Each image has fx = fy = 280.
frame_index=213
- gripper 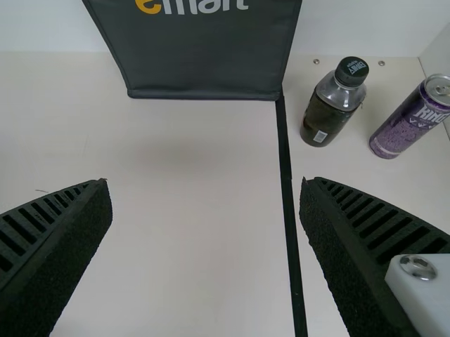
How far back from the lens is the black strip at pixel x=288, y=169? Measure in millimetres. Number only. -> 481
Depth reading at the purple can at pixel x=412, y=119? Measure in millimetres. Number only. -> 396
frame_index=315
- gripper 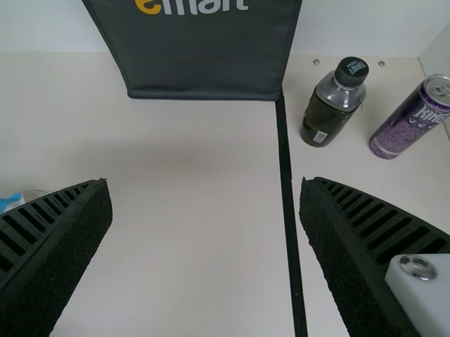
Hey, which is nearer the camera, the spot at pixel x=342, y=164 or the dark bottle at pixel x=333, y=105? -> dark bottle at pixel x=333, y=105
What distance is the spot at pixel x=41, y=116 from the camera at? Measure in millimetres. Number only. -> 517
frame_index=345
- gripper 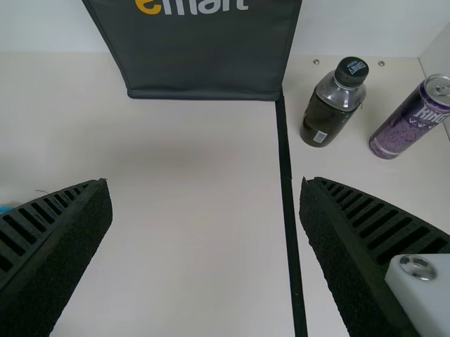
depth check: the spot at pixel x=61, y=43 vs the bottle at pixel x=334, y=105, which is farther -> spot at pixel x=61, y=43
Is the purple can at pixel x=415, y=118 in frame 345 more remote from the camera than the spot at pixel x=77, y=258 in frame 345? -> Yes
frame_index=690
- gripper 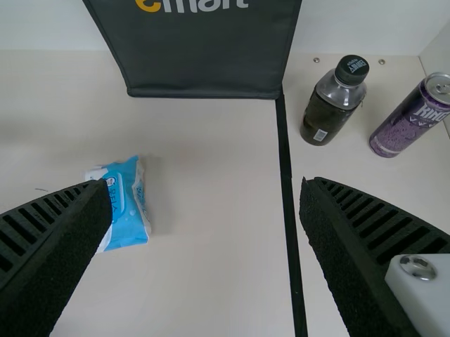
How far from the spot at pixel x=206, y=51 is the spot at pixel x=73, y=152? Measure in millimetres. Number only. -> 291
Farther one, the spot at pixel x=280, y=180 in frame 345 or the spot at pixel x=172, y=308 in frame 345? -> spot at pixel x=280, y=180 in frame 345
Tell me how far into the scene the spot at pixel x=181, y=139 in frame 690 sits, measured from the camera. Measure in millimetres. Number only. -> 501
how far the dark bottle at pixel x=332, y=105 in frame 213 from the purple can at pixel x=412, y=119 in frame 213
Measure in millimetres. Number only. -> 117
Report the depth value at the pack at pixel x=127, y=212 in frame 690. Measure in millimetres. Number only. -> 393
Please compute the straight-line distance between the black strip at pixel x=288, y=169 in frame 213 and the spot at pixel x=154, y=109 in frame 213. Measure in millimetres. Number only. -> 273
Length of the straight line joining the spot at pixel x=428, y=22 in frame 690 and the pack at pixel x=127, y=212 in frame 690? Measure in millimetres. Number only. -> 655
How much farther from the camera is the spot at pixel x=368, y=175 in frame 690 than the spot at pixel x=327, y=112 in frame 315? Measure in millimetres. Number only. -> 69
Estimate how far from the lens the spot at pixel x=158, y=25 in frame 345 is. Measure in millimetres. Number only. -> 404
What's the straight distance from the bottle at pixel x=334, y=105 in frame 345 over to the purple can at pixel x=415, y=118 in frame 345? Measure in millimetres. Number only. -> 117
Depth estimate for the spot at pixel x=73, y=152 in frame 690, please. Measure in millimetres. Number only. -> 485
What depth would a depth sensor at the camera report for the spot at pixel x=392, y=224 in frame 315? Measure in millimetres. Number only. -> 79
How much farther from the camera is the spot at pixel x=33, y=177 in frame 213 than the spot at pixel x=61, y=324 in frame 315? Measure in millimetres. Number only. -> 90
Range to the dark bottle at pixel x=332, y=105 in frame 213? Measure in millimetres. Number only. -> 395
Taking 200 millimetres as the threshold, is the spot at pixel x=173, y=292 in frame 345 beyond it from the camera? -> Yes
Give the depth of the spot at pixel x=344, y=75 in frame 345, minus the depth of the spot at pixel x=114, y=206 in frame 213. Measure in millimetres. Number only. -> -86
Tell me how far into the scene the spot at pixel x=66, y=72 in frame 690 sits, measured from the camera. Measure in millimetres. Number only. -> 562
